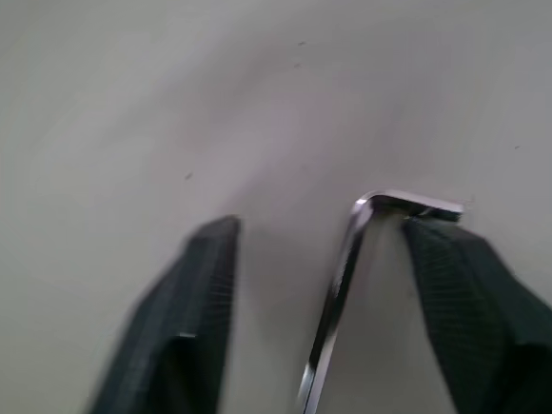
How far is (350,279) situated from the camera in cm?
9.9

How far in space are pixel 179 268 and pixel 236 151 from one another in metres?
0.048

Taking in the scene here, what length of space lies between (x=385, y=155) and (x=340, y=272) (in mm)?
35

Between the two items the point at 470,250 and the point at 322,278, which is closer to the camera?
the point at 470,250

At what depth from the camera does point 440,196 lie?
10.0 cm

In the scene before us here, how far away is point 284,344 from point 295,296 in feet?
0.039

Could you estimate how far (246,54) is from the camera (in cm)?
12.0

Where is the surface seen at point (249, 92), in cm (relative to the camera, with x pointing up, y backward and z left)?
(3.6, -11.7, 0.8)

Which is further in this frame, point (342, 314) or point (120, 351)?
point (342, 314)

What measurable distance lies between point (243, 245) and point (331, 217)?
0.083 feet

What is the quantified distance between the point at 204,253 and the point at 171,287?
0.013 metres

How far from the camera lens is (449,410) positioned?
0.081 m

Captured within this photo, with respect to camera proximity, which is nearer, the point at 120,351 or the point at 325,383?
the point at 120,351

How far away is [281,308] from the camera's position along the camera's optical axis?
9.7 centimetres

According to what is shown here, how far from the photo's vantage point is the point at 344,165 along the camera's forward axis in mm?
106

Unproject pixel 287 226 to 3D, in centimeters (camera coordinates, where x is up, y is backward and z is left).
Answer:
(-0.5, -10.4, -0.3)

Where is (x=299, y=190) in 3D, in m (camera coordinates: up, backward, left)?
(0.005, -0.106, -0.007)

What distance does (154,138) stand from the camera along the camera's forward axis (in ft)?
0.384

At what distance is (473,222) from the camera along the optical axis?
97 millimetres

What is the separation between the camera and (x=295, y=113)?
11.3cm

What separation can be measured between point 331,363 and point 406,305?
2.4 centimetres
